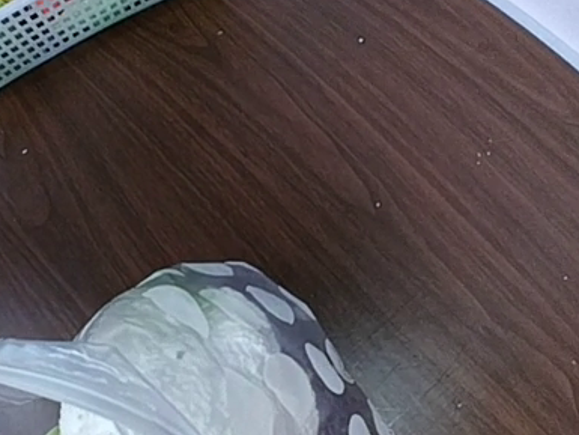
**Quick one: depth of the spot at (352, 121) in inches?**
~15.3 inches

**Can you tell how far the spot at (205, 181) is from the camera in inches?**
~14.8 inches

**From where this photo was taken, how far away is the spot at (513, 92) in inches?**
~15.6 inches

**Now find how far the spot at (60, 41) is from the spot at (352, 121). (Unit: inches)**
~10.6 inches

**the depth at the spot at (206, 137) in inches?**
~15.4 inches

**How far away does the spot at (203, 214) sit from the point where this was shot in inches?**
~14.4 inches

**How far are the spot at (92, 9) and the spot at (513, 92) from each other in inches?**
~14.4 inches

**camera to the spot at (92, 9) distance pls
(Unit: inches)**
~15.8 inches

